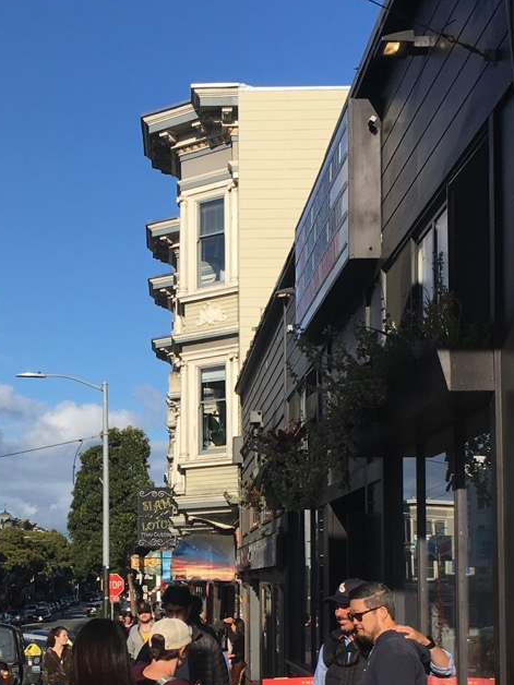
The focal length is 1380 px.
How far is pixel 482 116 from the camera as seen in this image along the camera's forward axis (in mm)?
8789

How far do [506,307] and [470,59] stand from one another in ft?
6.20

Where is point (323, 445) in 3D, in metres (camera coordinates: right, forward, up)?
(0.55, 11.39, -0.85)

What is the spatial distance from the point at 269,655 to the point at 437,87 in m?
15.3

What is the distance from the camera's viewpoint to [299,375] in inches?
697

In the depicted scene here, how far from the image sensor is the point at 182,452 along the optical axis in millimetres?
30795

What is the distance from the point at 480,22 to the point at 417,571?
4208 mm

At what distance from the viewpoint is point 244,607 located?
30359 mm

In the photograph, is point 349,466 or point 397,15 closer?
point 397,15

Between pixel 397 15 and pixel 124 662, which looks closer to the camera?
pixel 124 662

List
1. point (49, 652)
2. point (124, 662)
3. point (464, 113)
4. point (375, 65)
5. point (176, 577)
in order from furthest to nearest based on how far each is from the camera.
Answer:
1. point (176, 577)
2. point (49, 652)
3. point (375, 65)
4. point (464, 113)
5. point (124, 662)

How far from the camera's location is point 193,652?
9.57 m

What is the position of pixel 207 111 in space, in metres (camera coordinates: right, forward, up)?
(-1.07, 29.86, 4.82)

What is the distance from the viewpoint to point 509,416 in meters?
8.10

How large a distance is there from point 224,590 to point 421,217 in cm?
2815

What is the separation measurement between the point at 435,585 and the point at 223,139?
21.3 metres

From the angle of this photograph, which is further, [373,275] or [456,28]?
[373,275]

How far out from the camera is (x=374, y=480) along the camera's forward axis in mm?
12656

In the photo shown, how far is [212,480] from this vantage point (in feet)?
97.2

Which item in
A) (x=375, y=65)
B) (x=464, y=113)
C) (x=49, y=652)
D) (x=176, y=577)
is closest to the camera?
(x=464, y=113)

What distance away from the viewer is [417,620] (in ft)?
35.6

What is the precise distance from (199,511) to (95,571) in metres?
49.4

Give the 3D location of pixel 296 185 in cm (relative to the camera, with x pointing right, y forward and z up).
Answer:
(77, 2899, 316)
